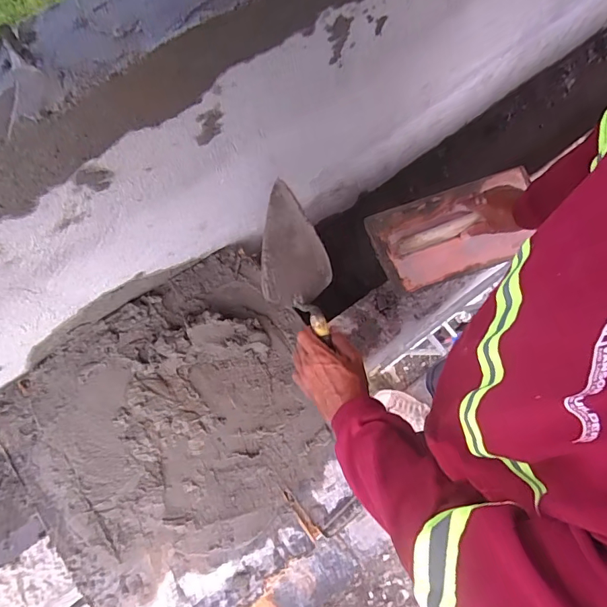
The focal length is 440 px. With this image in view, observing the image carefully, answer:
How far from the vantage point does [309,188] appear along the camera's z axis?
33.08 inches

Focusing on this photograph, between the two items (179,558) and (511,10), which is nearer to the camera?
(179,558)

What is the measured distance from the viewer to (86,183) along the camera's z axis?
19.01 inches

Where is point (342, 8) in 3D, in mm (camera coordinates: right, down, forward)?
(46, -351, 521)

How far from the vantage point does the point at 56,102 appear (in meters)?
0.396

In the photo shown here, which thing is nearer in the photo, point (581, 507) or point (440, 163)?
point (581, 507)

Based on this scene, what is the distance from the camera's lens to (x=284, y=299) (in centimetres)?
63.7

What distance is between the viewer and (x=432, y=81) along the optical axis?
821mm

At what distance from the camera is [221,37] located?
0.440 metres

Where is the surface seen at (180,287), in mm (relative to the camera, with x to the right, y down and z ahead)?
(-216, -29, 768)

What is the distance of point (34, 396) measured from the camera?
0.703m

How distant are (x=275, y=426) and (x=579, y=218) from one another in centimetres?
51.4

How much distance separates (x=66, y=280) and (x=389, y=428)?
1.521ft

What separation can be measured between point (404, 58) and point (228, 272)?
0.452 metres

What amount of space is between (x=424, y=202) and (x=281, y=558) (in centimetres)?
64.8

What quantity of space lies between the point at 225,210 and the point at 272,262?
6.12 inches

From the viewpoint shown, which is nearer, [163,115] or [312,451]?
[163,115]

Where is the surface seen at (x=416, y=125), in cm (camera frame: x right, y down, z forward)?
(24.2, -38.2, 94.1)

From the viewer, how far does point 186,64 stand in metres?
0.438

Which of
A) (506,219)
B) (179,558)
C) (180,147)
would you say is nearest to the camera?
(180,147)

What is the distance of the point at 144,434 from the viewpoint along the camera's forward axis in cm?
69.2

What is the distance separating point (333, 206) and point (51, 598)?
34.45 inches

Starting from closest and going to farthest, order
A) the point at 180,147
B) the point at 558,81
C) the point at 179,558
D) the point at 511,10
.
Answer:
1. the point at 180,147
2. the point at 179,558
3. the point at 511,10
4. the point at 558,81
